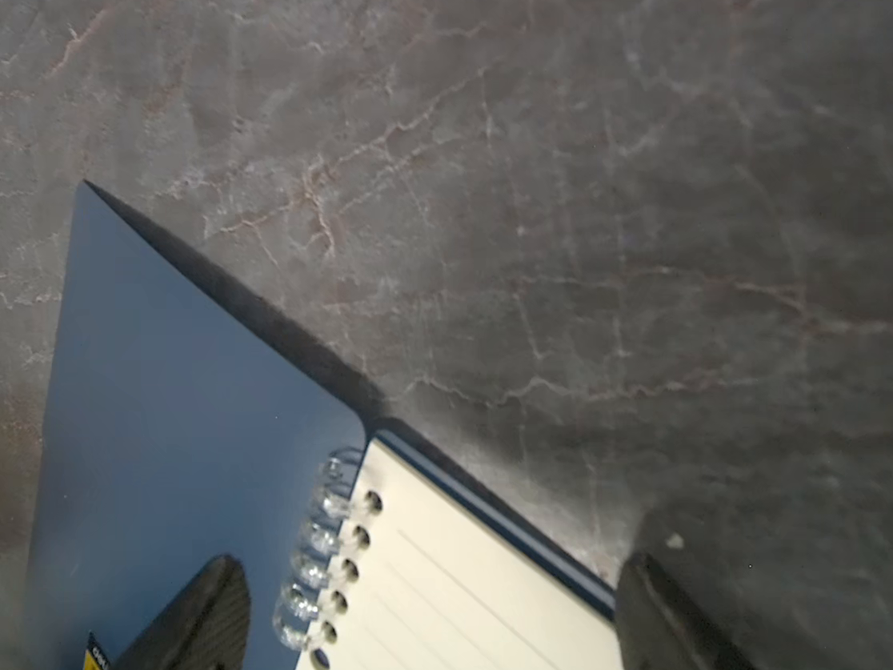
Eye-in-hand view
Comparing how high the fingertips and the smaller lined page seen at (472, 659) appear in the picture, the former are higher.
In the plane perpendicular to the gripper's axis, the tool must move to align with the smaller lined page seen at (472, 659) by 1 cm to the right and 3 cm down.
